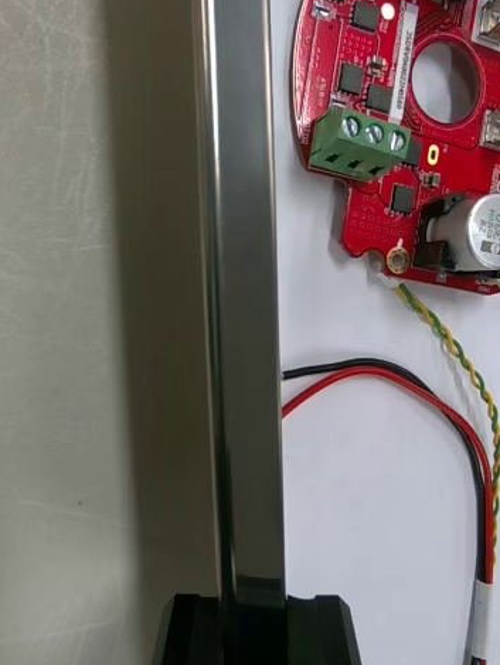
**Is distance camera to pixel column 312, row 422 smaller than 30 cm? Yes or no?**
Yes.

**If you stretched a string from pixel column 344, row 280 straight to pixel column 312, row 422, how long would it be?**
My estimate is 3.5 cm.

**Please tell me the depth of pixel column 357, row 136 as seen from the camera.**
11.6 cm or so.

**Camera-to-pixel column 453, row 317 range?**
Depth: 15.2 cm.

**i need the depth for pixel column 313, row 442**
Roughly 13.4 cm.

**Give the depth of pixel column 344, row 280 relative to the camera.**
13.4 cm, roughly.

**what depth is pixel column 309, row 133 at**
It's about 12.4 cm away.

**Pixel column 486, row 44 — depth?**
14.1 cm or so.

